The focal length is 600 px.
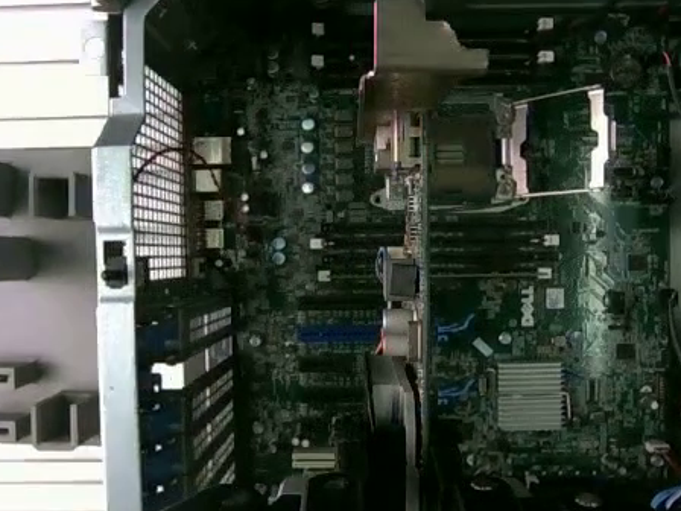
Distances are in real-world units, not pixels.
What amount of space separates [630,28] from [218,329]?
319mm

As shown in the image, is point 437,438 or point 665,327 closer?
point 437,438

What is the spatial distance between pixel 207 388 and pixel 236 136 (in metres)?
0.163

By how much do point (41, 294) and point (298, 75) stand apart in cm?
23.2

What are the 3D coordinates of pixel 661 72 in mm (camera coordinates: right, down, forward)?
(205, -117, 372)

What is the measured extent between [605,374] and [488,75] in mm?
206

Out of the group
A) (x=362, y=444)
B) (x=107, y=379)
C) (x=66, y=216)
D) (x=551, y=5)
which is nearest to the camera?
(x=362, y=444)

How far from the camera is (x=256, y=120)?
39.3 centimetres

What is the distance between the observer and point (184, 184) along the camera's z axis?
35.6cm

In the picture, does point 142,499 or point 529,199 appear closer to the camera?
point 142,499

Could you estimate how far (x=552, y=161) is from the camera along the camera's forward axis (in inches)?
14.90

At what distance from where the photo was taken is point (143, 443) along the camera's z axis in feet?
0.900

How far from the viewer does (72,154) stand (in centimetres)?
42.1

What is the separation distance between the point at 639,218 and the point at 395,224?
15.5cm

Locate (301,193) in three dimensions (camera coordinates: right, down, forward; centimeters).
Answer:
(-2.5, -4.0, 39.0)

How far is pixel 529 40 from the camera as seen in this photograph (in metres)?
0.375

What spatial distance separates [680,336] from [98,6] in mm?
383

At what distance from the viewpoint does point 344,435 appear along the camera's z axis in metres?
0.140

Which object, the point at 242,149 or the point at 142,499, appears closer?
the point at 142,499

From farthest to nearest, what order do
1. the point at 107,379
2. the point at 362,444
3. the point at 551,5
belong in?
the point at 551,5 → the point at 107,379 → the point at 362,444

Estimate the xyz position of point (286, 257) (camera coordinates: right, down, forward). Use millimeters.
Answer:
(-35, 2, 391)

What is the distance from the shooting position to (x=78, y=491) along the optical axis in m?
0.422

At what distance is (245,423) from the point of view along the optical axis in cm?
39.6
